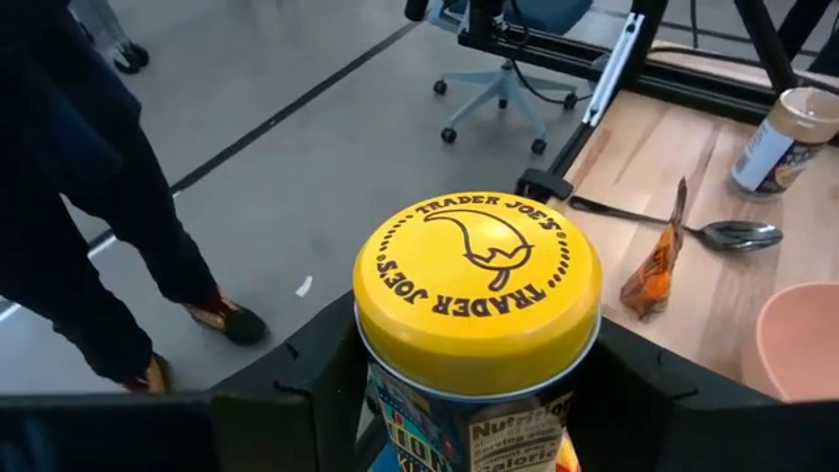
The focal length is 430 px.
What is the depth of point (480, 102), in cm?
192.0
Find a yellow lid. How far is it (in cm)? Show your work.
Position in the image: (477, 273)
Edges: (354, 293), (599, 293)
Apparent size = 599 − 354 = 245 px
True size ≈ 4.4 cm
Depth = focal length × true size ÷ apparent size = 430 × 4.4 ÷ 245 = 7.7 cm
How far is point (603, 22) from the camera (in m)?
2.568
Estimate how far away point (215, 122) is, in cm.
202.5
